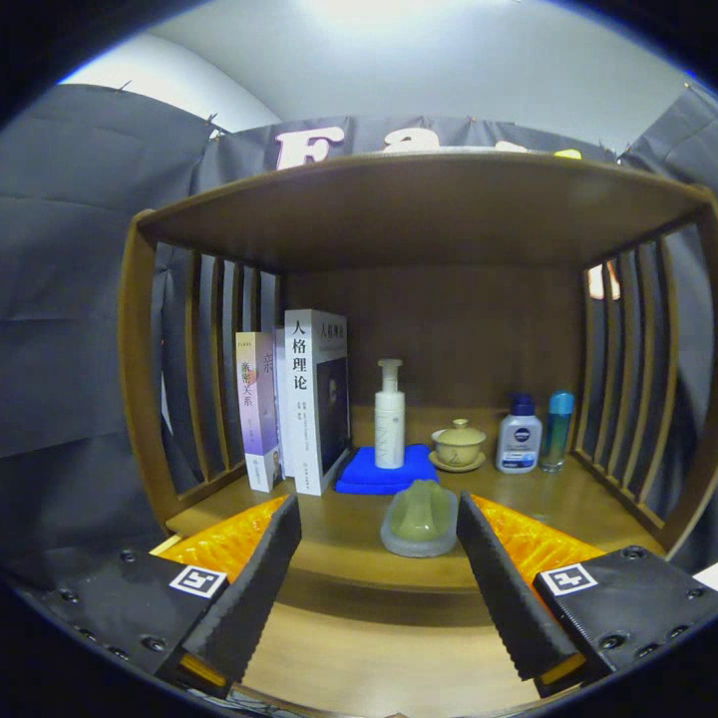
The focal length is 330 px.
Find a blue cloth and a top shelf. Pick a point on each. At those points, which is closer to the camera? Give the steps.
Blue cloth: at (376, 474), depth ≈ 41.2 cm
Top shelf: at (426, 205), depth ≈ 26.7 cm
Comparison: 26.7 < 41.2
Closer to the camera: top shelf
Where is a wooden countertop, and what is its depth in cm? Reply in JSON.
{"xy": [336, 559], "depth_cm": 25.9}
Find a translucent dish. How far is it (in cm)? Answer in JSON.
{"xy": [419, 519], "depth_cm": 27.6}
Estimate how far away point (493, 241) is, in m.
0.36
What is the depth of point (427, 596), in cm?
20.7
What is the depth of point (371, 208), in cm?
27.7
